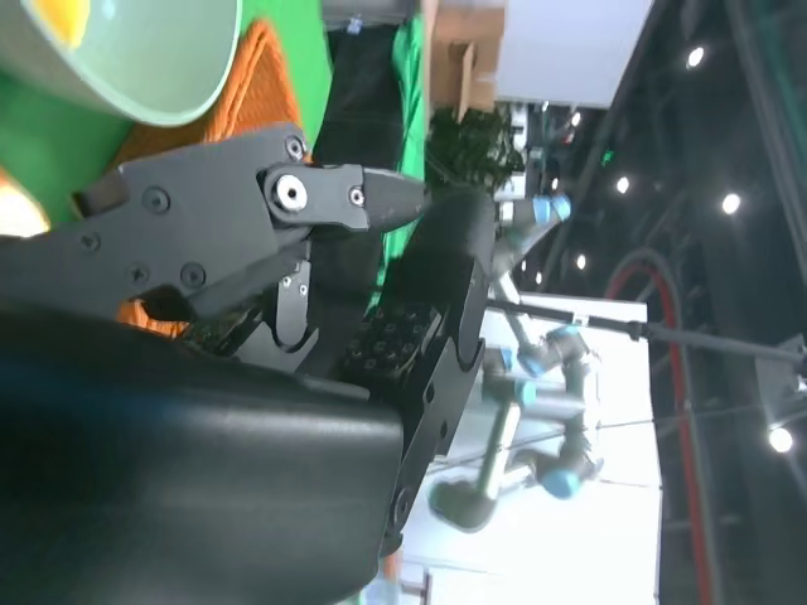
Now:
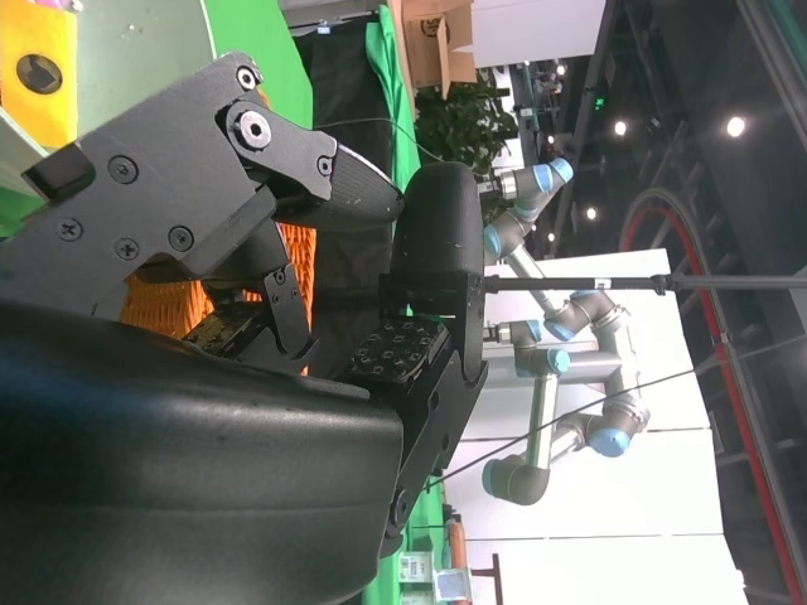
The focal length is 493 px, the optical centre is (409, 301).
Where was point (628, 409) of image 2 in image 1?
[584, 453]
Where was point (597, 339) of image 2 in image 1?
[565, 381]
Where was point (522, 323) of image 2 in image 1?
[496, 350]
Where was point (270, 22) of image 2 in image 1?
[303, 1]
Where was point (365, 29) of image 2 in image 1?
[393, 37]
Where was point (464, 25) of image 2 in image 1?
[491, 55]
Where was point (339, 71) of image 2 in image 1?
[362, 69]
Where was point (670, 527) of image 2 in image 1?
[605, 579]
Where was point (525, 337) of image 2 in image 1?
[495, 364]
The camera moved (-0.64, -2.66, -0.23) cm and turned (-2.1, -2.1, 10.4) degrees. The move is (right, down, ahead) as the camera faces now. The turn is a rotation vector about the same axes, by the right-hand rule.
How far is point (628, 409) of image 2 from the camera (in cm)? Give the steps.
Match in image 1: (584, 453)
Lens distortion: small
Corrected for the turn = (584, 453) rotated by (2.1, 2.1, -10.4) degrees = (626, 400)
Parallax in y = 400 − 409 = -9 px, too small to triangulate
Depth ≈ 157.8 cm
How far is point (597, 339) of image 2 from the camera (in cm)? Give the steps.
Match in image 1: (565, 381)
Lens distortion: small
Corrected for the turn = (565, 381) rotated by (2.1, 2.1, -10.4) degrees = (595, 332)
Parallax in y = 332 − 339 = -7 px, too small to triangulate
Depth ≈ 174.0 cm
